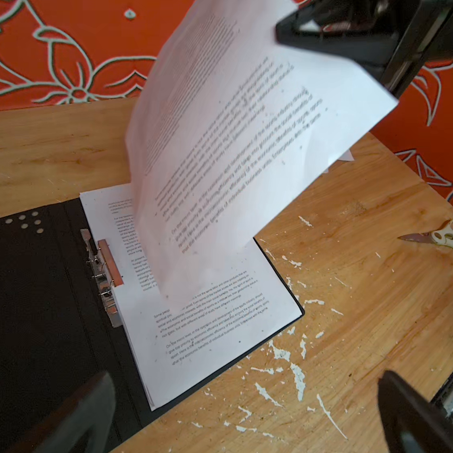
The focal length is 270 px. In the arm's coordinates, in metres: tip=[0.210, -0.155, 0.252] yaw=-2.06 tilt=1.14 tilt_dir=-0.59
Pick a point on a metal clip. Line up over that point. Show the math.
Metal clip: at (105, 274)
Going straight down, the gripper lands at: (191, 434)
Error right in the picture: about -0.127 m
Error up in the picture: about 0.156 m
Picture right, in the arm's axes = (cos(yaw), sin(yaw)) = (cos(-2.06), sin(-2.06)) = (-0.470, -0.883)
Picture up, in the arm's axes = (-sin(yaw), cos(yaw)) = (0.883, -0.470)
Move = error right * picture right + error up * picture up = -0.127 * (-0.470, -0.883) + 0.156 * (0.883, -0.470) = (0.197, 0.039) m
New position = tip + move = (0.210, -0.155) + (0.197, 0.039) = (0.407, -0.116) m
Distance to move = sqrt(0.197^2 + 0.039^2) = 0.201 m
Already lined up (within 0.02 m)? 0.201 >= 0.02, so no
